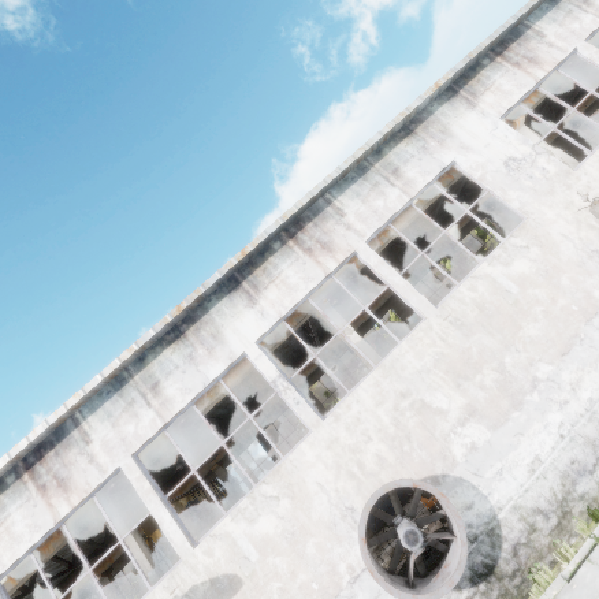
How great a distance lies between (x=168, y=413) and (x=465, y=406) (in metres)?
7.37

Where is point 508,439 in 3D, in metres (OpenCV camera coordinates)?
(4.85, 3.20, 10.64)

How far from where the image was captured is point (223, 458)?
28813 mm

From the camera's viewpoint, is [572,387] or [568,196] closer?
[572,387]

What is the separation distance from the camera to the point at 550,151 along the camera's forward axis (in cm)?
1551

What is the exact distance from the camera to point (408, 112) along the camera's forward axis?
12.6 meters

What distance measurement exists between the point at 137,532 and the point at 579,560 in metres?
11.6

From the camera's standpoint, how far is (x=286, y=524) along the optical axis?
1064 centimetres

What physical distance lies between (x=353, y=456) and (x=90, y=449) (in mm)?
6589

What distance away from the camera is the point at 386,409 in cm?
1105

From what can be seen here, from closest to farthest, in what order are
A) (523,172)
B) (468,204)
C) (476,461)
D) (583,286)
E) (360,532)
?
(360,532)
(476,461)
(583,286)
(523,172)
(468,204)

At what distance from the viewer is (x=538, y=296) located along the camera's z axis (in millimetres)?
11382

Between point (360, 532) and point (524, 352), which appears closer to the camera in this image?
point (360, 532)

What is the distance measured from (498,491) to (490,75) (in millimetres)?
11767

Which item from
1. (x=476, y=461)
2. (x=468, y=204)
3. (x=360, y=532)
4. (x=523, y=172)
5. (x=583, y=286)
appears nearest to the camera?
(x=360, y=532)

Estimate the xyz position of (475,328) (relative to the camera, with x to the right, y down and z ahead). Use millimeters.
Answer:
(4466, 689, 11319)

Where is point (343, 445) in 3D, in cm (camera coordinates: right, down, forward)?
(106, 343, 1094)

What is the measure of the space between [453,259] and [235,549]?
71.9ft

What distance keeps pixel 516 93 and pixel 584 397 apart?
8.89 metres

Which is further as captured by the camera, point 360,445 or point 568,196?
point 568,196

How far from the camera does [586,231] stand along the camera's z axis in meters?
11.7

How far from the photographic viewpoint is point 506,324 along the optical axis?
11276 mm

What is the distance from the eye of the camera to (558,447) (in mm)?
10495
